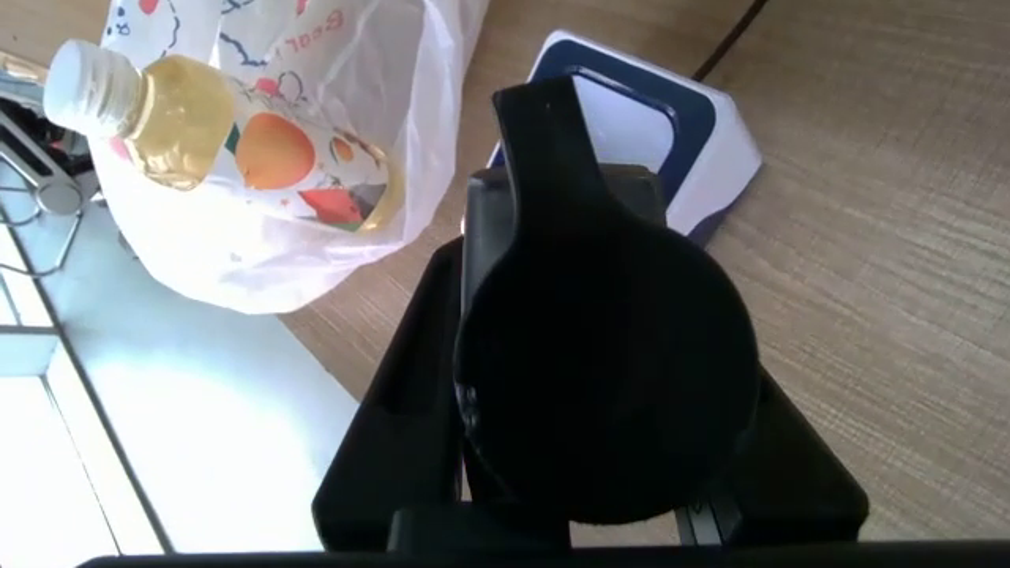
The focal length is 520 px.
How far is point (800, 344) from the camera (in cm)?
21.3
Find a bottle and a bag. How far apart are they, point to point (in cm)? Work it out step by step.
Bottle: at (212, 134), depth ≈ 25.0 cm
Bag: at (363, 60), depth ≈ 38.0 cm
Gap in the image plane ≈ 10.0 cm
Depth gap = 38.0 − 25.0 = 13.0 cm
Total distance = √(gap in the image plane² + depth gap²) = √(10.0² + 13.0²) = 16.4 cm
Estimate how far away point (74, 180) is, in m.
1.409
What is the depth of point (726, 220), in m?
0.236
